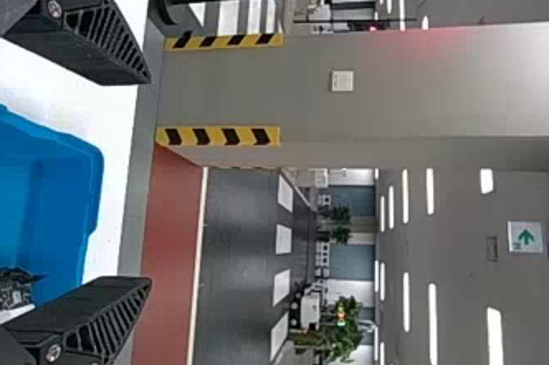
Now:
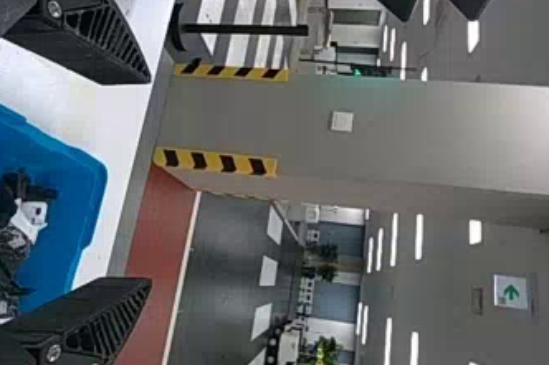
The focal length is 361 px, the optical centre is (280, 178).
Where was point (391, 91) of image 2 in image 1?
[390, 44]
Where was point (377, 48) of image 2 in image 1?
[374, 1]
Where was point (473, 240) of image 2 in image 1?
[485, 189]
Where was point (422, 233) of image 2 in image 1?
[433, 187]
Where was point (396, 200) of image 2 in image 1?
[403, 157]
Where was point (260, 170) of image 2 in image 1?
[264, 140]
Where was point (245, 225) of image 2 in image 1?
[256, 196]
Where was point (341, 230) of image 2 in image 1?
[351, 192]
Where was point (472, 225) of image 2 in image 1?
[482, 174]
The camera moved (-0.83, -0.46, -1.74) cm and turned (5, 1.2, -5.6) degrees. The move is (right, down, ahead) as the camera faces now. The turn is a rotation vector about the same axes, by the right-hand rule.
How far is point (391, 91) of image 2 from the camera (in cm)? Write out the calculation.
Match in image 1: (390, 44)
Lens distortion: small
With the camera's turn undone = (390, 44) rotated by (-5, -1.2, 5.6) degrees = (390, 90)
Parallax in x = 390 - 391 = -1 px, too small to triangulate
Depth by eye ≈ 221.4 cm
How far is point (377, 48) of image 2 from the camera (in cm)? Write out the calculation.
Match in image 1: (374, 1)
Lens distortion: small
With the camera's turn undone = (374, 1) rotated by (-5, -1.2, 5.6) degrees = (377, 48)
Parallax in x = 377 - 377 = 0 px, too small to triangulate
Depth by eye ≈ 1029.2 cm
